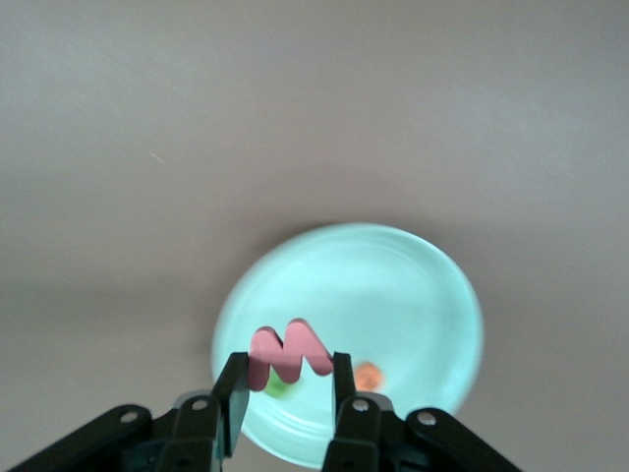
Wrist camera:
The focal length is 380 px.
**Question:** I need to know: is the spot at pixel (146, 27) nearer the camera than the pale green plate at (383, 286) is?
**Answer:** Yes

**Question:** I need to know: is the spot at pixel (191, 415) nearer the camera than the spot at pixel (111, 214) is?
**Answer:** Yes

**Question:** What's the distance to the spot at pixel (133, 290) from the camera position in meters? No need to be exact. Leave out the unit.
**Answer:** 0.27

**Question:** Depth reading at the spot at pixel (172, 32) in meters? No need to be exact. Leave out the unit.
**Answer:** 0.24

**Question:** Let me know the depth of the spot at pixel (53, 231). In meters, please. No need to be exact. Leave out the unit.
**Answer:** 0.25

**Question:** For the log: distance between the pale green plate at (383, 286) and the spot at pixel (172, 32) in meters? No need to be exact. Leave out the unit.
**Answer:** 0.23

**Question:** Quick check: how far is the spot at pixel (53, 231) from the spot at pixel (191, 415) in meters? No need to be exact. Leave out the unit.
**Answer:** 0.21

